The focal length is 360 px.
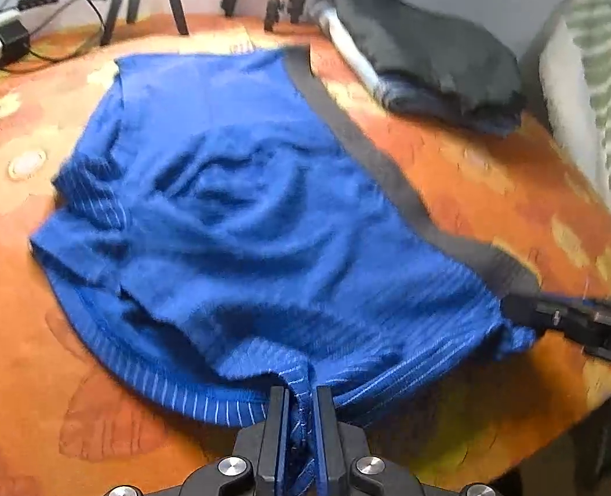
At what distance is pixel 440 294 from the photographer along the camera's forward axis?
0.639 feet

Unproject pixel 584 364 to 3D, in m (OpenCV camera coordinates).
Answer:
(0.231, 0.084, 0.215)

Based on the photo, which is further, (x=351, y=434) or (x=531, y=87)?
(x=531, y=87)

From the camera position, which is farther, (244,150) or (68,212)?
(244,150)

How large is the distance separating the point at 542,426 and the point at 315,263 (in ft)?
0.594

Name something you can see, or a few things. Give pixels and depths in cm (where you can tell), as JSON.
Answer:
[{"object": "black elastic waistband", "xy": [366, 146], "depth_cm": 28.5}, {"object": "striped pillow", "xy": [609, 94]}]

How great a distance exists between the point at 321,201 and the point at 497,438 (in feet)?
0.589

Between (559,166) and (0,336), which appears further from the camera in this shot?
(559,166)

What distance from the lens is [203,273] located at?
0.578 feet

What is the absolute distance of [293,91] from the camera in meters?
0.324

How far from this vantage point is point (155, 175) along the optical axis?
0.662ft

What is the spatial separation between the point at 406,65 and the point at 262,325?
12.40 inches

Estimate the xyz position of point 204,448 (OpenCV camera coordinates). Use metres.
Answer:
(-0.043, 0.083, 0.128)

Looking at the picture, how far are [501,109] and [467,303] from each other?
307 millimetres

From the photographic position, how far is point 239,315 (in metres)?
0.157

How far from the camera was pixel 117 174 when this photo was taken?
0.661 feet

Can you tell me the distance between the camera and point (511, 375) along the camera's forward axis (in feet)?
0.623

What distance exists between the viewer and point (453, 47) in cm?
40.4
